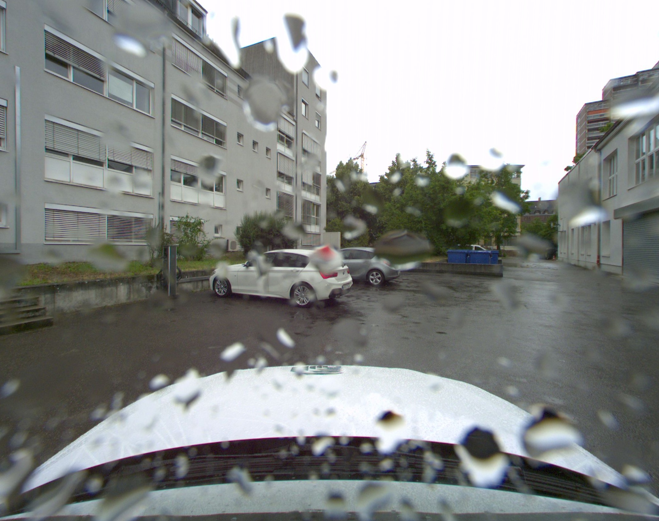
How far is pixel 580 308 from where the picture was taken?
8143 millimetres

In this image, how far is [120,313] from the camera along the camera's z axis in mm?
6746

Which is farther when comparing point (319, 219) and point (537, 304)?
point (319, 219)

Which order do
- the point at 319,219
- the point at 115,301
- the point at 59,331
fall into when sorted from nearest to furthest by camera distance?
the point at 59,331, the point at 115,301, the point at 319,219

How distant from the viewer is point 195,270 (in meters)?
9.70

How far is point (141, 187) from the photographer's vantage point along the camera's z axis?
1366cm

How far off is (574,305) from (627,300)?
6.25 feet

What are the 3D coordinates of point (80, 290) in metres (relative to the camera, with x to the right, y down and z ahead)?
(-5.54, 0.67, 6.57)

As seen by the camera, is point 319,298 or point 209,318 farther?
point 319,298

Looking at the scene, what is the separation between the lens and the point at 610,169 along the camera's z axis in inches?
853

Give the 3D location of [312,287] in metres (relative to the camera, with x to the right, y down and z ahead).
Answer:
(-0.45, 0.66, 7.72)

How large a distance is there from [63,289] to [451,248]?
75.6 feet

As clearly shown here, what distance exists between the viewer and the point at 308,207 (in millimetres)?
29621

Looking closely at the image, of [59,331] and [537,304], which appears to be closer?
[59,331]

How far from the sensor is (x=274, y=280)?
8.15 metres

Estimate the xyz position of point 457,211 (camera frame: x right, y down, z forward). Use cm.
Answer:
(942, -361, 2346)

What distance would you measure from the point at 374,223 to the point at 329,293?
36853mm

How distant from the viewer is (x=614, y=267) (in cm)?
2033

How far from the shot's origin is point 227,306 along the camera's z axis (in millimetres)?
7640

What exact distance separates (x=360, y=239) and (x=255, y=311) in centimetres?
2112

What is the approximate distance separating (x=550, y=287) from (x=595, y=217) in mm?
16288

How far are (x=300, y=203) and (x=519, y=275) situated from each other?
17.8 meters

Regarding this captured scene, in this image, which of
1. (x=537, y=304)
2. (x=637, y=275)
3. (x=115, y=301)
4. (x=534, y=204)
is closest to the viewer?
(x=115, y=301)
